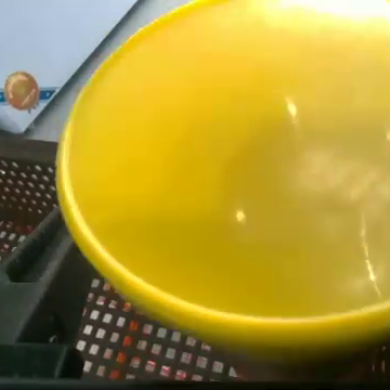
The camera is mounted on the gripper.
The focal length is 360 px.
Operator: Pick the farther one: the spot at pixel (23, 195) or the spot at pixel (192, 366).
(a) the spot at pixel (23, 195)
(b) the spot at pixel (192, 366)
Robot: (a)
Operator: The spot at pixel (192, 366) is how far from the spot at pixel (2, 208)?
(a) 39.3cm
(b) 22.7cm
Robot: (b)
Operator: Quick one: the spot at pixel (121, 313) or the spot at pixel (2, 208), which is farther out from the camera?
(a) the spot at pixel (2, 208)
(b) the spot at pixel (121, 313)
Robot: (a)
